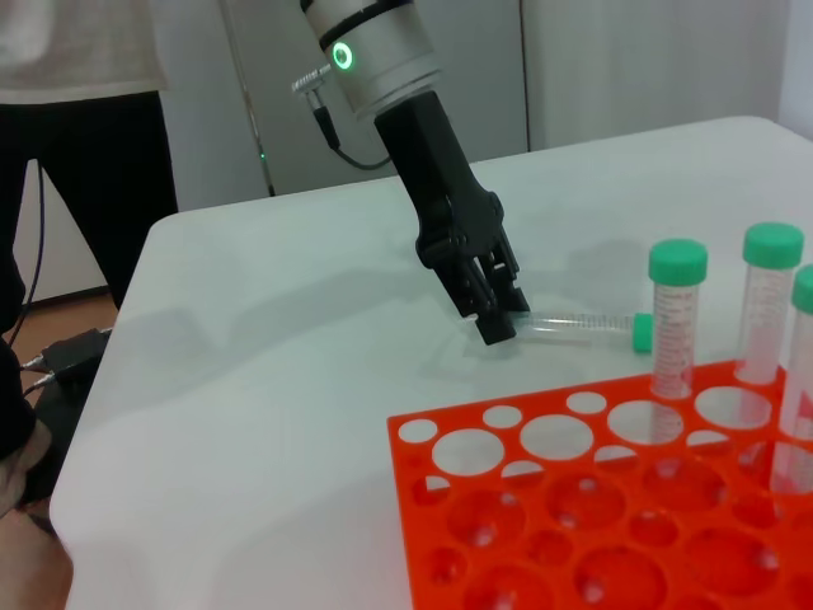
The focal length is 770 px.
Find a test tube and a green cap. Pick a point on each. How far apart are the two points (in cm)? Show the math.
Test tube: pixel (771, 253), depth: about 29.6 cm
Green cap: pixel (678, 261), depth: about 29.4 cm
Gap across the image: about 3.6 cm
Depth gap = 29.6 - 29.4 = 0.2 cm
Straight-line distance = sqrt(gap across the image^2 + depth gap^2) = sqrt(3.6^2 + 0.2^2) = 3.6 cm
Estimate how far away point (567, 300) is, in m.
0.531
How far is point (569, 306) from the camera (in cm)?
52.4
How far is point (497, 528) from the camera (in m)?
0.302
